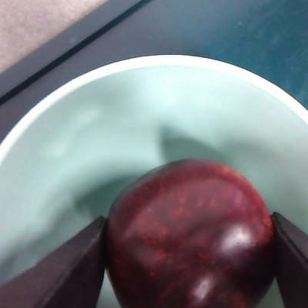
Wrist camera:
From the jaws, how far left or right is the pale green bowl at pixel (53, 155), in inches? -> 2.0 left
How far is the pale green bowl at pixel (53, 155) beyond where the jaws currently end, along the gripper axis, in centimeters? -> 1.5
